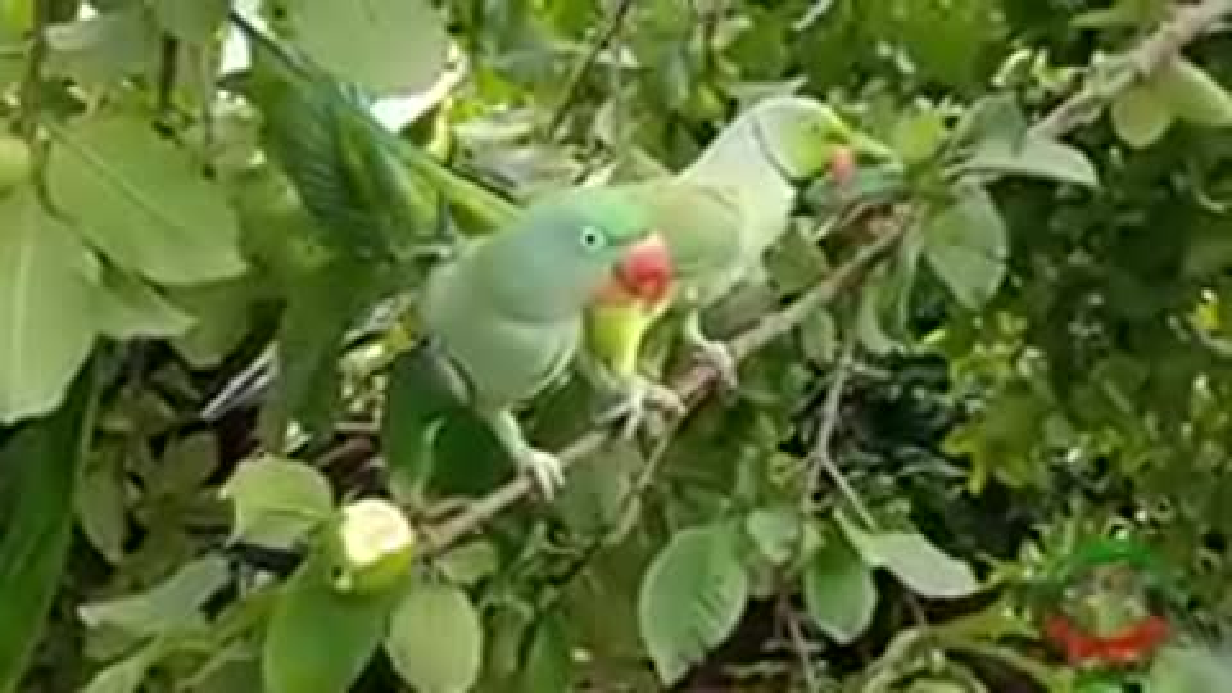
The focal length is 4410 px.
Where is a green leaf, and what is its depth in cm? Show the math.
Position in the image: (145, 201)
Edge pixels: (55, 129), (234, 275)
Apparent size = √((234 − 55)² + (275 − 129)²) = 231 px
Actual size ≈ 7.2 cm
Distance = focal length × actual size ÷ apparent size = 4410 × 7.2 ÷ 231 = 137.5 cm
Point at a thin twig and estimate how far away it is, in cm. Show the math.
Position in the image: (827, 440)
Edge pixels: (848, 340), (866, 527)
Apparent size = √((866 − 848)² + (527 − 340)²) = 188 px
Actual size ≈ 6.7 cm
Distance = focal length × actual size ÷ apparent size = 4410 × 6.7 ÷ 188 = 157.2 cm
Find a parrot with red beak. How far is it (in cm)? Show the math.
Position in the image: (719, 234)
Edge pixels: (607, 383), (820, 101)
Apparent size = √((820 − 607)² + (383 − 101)²) = 353 px
Actual size ≈ 11.8 cm
Distance = focal length × actual size ÷ apparent size = 4410 × 11.8 ÷ 353 = 147.4 cm
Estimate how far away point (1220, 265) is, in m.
1.861
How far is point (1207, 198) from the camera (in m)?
1.887
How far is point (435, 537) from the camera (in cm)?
140.1
